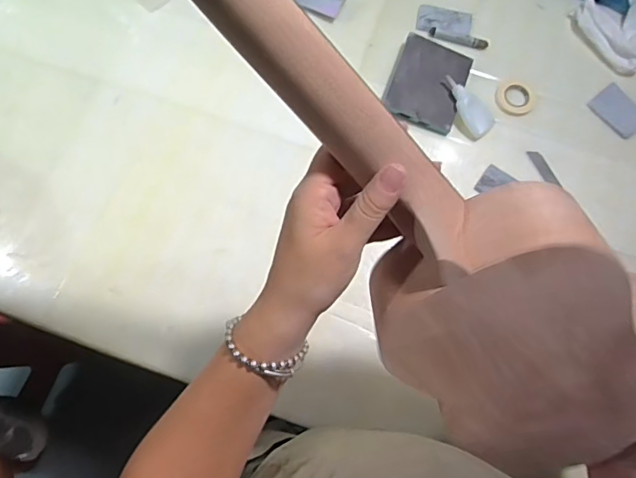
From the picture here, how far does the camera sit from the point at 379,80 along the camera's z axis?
67.3cm

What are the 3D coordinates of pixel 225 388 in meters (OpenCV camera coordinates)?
(-0.059, 0.095, 0.298)

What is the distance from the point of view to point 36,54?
2.181 feet

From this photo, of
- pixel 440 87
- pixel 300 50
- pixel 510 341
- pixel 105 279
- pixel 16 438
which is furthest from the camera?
pixel 16 438

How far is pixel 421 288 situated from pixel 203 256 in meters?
0.364

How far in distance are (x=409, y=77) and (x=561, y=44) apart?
24.1 cm

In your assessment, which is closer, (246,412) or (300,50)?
(300,50)

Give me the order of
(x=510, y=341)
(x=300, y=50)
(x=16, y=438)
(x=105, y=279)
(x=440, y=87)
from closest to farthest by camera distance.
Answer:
1. (x=300, y=50)
2. (x=510, y=341)
3. (x=105, y=279)
4. (x=440, y=87)
5. (x=16, y=438)

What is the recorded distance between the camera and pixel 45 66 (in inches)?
25.93

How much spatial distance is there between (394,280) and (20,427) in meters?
1.104

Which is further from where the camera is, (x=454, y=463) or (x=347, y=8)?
(x=347, y=8)

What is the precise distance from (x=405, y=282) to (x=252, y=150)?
0.354 metres

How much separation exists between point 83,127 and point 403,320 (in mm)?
537

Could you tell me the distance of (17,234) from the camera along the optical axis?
1.931 feet

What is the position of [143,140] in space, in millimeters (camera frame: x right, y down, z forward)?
(-229, -128, 618)

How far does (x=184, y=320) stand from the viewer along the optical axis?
22.26 inches

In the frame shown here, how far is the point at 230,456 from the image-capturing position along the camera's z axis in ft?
1.026

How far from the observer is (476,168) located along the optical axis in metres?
0.625

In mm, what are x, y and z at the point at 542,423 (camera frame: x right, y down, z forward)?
(165, 136, 348)

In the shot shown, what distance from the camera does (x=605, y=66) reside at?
0.653m

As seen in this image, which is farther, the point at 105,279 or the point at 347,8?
the point at 347,8

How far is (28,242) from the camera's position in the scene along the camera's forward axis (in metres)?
0.587

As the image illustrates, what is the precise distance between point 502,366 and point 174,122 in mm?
496
